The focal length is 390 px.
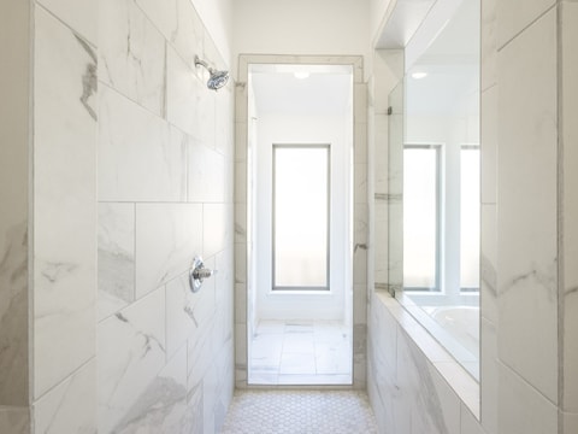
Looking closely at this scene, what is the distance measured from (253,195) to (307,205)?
2.61 ft

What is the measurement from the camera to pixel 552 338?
531mm

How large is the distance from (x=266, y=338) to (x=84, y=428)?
2911mm

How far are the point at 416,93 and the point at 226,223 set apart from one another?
3.97 feet

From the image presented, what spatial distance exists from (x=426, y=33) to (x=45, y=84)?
175 cm

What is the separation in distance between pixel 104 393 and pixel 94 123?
56 centimetres

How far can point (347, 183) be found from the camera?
3.73 m

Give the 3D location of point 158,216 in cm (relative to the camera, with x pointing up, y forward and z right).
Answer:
(0, 115, -38)

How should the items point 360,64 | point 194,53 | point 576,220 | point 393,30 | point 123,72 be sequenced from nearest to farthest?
1. point 576,220
2. point 123,72
3. point 194,53
4. point 393,30
5. point 360,64

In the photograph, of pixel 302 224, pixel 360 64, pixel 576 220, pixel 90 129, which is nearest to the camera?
pixel 576 220

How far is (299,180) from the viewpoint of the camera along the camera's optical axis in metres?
4.16

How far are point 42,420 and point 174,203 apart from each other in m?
0.77

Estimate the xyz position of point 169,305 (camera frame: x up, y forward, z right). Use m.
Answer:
(-0.28, 1.23, -0.37)

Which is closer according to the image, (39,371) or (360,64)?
(39,371)

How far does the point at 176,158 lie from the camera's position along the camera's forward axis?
1292mm

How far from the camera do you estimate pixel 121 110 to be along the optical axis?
916 millimetres

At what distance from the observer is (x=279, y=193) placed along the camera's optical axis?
419cm

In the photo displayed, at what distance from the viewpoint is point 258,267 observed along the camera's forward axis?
13.3 ft

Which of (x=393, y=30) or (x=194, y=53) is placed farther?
(x=393, y=30)

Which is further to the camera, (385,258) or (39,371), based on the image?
(385,258)

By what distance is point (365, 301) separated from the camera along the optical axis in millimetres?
2391

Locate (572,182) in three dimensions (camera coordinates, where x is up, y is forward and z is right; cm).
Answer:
(5, 51, 38)

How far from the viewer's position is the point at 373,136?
7.11 ft
